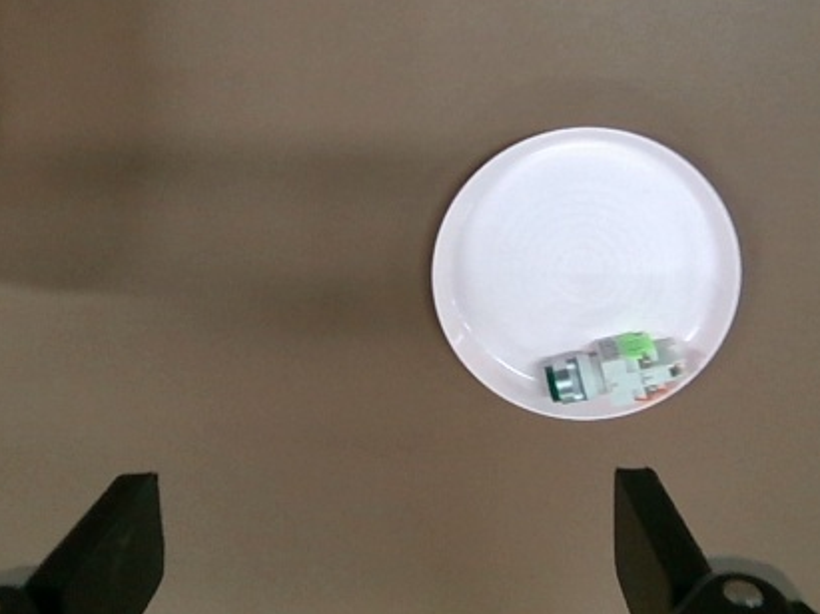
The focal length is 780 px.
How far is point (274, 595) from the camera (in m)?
0.552
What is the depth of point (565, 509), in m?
0.519
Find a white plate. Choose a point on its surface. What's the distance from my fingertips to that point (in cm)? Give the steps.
Where the fingertips would meet: at (388, 485), depth ≈ 16.4 cm
White plate: at (587, 236), depth ≈ 47.8 cm
Ahead = object depth - fingertip depth = 47.8 - 16.4 = 31.4 cm
Right of the fingertips ≈ 10.2 cm
Down from the fingertips ≈ -4.0 cm
Total distance = sqrt(ahead^2 + right^2 + down^2) = sqrt(31.4^2 + 10.2^2 + (-4.0)^2) = 33.3 cm
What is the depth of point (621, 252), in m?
0.478
